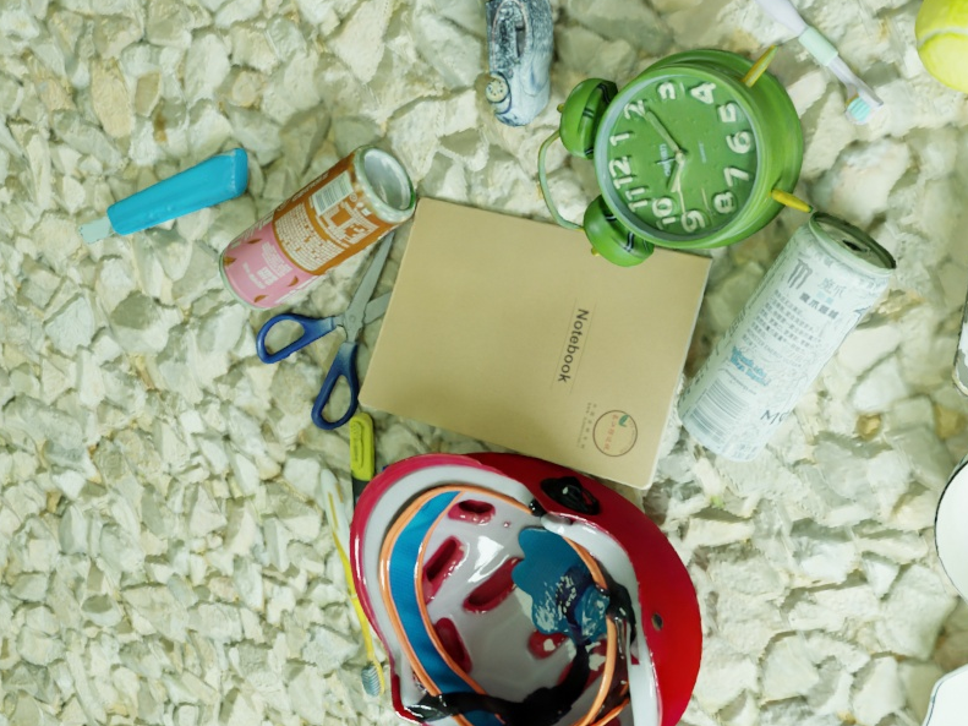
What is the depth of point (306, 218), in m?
0.745
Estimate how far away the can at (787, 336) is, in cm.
64.8
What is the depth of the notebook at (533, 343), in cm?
71.5
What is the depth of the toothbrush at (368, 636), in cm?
87.0
